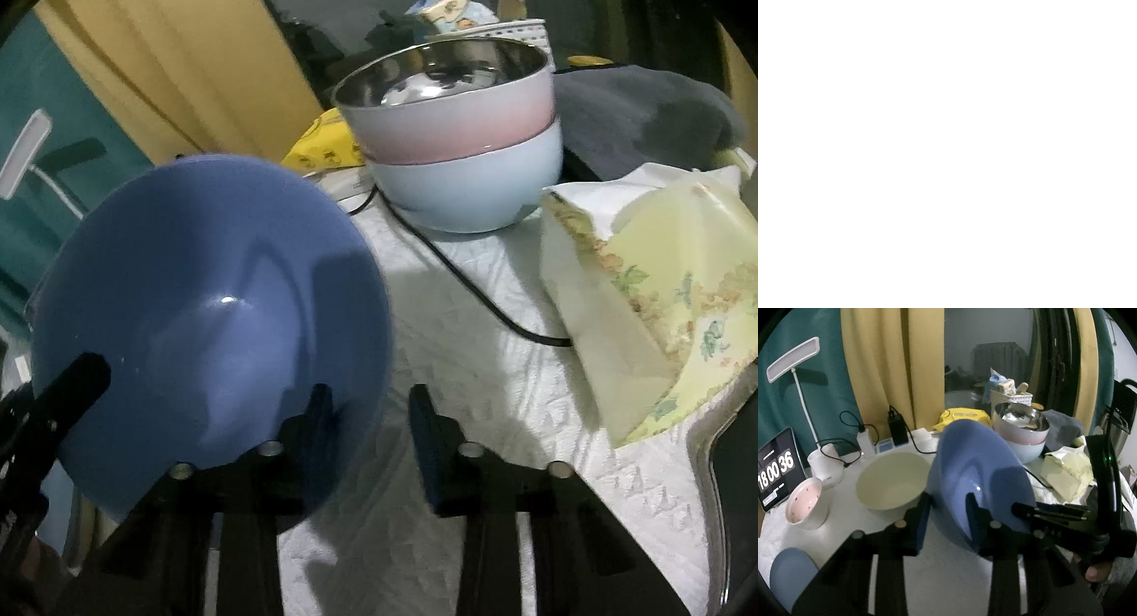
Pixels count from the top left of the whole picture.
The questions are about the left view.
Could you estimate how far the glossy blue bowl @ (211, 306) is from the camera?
Close to 148mm.
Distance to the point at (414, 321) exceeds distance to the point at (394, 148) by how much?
Around 37mm deeper.
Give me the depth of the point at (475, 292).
Approximately 152mm.
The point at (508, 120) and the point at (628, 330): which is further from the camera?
The point at (508, 120) is deeper.
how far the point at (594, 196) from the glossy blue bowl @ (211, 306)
Best guess: 186mm.
